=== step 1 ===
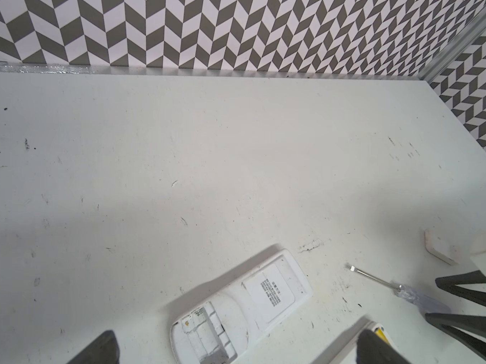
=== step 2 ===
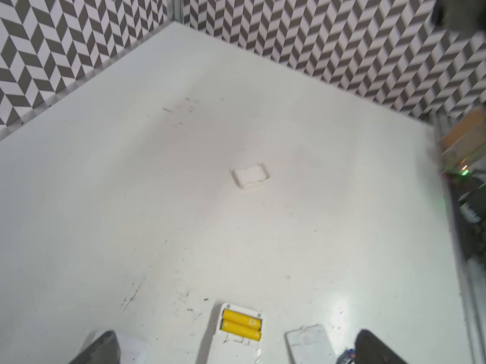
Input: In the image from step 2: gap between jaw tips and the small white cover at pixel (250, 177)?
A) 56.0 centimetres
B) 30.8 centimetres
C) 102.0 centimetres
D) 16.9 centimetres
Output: B)
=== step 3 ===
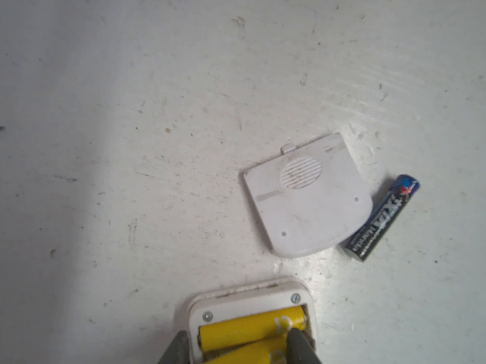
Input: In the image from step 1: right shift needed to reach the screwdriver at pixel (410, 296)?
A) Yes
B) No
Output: A)
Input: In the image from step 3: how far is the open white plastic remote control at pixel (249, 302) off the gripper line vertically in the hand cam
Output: 1.4 centimetres up
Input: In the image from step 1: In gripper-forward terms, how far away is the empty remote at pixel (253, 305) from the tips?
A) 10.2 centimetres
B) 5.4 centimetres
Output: A)
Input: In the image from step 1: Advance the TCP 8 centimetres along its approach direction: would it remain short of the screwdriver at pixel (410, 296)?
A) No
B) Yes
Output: B)
